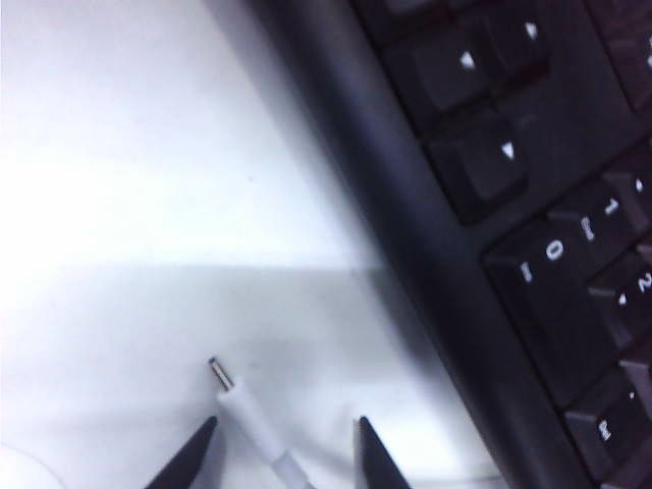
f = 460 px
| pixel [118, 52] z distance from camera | 9.6 cm |
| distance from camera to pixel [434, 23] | 9.3 cm |
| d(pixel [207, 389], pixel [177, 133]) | 5.5 cm |
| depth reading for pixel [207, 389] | 10.0 cm |
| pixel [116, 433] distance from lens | 9.4 cm |
